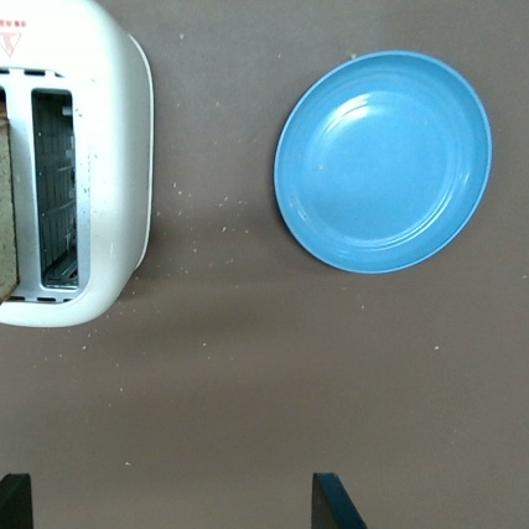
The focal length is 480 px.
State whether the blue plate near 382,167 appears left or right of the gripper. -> Right
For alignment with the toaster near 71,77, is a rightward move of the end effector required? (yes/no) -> No
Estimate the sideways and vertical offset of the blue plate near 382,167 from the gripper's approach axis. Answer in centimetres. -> Right by 18.1 cm; up by 16.5 cm
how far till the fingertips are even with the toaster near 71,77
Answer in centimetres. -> 14.4 cm
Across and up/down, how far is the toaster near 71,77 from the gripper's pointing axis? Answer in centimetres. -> Left by 7.1 cm; up by 18.8 cm
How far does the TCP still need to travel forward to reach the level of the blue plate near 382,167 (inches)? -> 12.2 in
